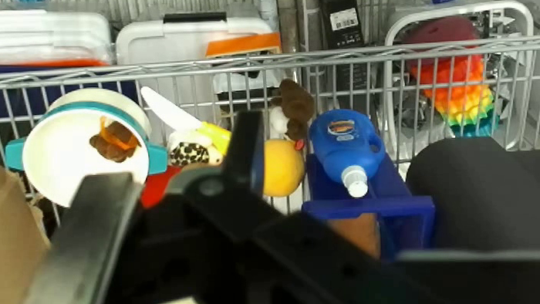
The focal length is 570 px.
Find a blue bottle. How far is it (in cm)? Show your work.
Pixel: (348, 146)
Endpoints: (322, 166), (377, 135)
Apparent size = sqrt((377 - 322)^2 + (166 - 135)^2) = 63 px
True size ≈ 7.0 cm
Depth = focal length * true size / apparent size = 570 * 7.0 / 63 = 63.3 cm
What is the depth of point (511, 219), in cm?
53.2
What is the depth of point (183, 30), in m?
1.021
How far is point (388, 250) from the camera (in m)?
0.608
